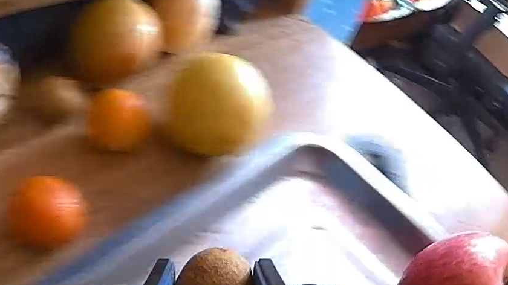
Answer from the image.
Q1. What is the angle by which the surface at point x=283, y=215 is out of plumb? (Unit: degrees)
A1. 88

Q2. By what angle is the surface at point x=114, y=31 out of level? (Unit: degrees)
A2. 31

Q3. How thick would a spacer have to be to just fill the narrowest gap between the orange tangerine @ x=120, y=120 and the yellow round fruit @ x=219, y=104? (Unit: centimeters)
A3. 1

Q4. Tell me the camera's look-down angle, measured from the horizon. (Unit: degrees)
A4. 42

